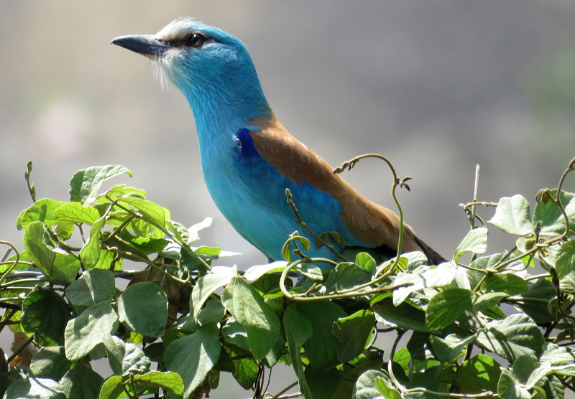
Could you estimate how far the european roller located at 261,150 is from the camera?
17.9 inches
